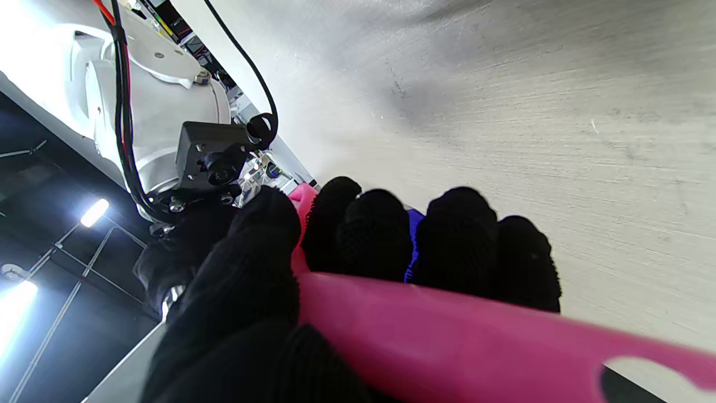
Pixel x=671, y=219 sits 16 cm from the camera.
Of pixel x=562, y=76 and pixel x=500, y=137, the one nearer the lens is pixel x=562, y=76.
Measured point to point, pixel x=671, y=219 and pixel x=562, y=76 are 10 cm apart.
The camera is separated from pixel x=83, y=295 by 366 cm.
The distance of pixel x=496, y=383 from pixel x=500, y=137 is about 20 cm.
